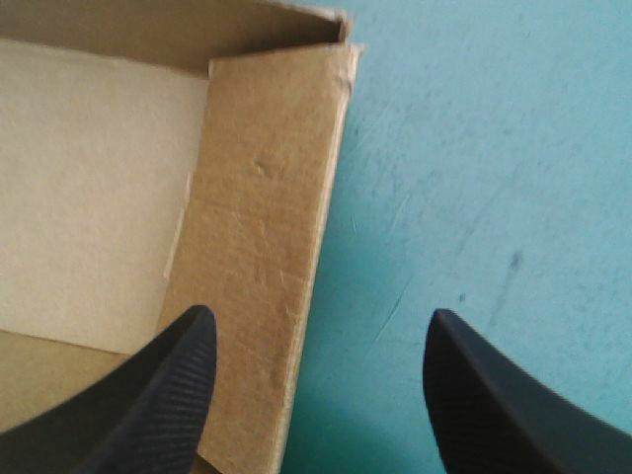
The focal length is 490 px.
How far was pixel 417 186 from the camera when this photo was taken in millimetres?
283

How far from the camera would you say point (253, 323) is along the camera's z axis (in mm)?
198

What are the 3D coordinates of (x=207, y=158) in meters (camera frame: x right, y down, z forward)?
(-0.053, -0.028, 0.242)

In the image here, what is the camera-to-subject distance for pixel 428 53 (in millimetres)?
285

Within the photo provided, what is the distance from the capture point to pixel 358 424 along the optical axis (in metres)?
0.282

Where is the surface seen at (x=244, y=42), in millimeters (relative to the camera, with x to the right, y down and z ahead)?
(-33, -81, 233)

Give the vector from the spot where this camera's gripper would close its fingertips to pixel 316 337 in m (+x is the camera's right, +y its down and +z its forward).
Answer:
(0.000, 0.039, 0.161)

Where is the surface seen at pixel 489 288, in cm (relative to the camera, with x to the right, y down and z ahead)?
(10.0, 4.3, 28.0)

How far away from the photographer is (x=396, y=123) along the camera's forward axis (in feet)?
0.934

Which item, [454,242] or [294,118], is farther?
[454,242]

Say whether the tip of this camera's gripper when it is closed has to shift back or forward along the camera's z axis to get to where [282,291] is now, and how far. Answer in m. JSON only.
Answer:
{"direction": "forward", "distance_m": 0.066}

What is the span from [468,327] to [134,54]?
0.246 meters

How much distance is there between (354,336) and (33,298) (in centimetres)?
18.9

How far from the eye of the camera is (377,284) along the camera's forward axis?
283 millimetres

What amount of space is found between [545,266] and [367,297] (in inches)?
4.01

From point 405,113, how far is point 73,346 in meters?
0.236

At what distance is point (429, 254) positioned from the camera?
0.282 m

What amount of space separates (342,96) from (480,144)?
0.435 ft

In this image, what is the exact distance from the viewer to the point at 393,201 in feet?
0.931

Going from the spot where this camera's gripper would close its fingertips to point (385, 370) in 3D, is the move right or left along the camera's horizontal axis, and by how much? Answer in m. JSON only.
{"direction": "right", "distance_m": 0.039}

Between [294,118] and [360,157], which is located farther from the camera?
[360,157]

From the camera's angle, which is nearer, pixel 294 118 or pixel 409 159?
pixel 294 118

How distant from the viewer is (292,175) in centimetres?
19.4

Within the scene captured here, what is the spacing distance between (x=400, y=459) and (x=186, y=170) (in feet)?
0.681

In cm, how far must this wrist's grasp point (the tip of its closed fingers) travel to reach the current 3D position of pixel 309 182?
7.8
